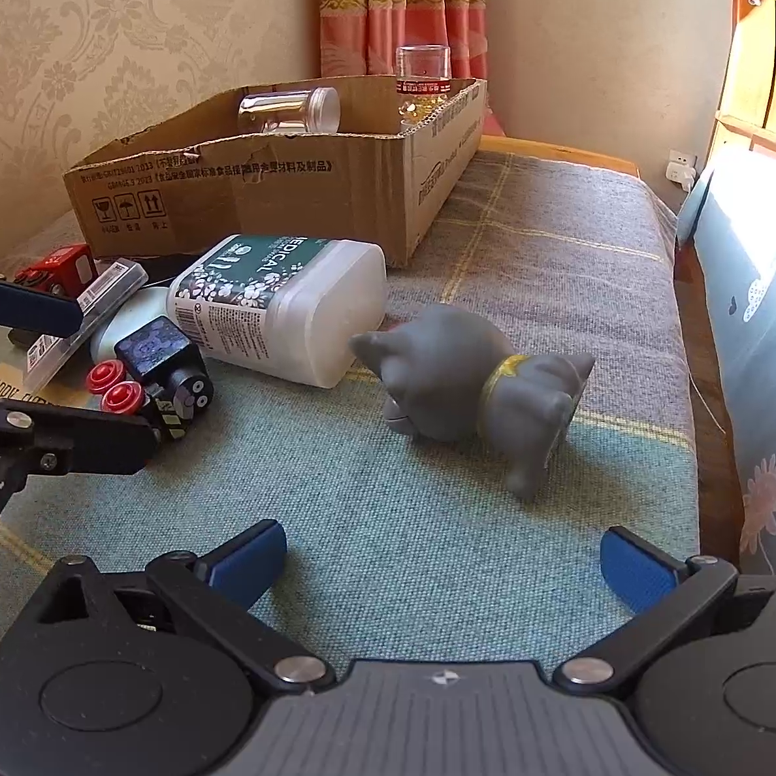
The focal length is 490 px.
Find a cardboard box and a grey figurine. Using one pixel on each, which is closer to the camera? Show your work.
Cardboard box: pixel (172, 187), depth ≈ 22.9 cm
Grey figurine: pixel (455, 379), depth ≈ 15.0 cm
Comparison: 15.0 < 22.9
Answer: grey figurine
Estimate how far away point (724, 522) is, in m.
0.717
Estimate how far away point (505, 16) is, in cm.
100.4
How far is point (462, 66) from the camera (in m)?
0.918
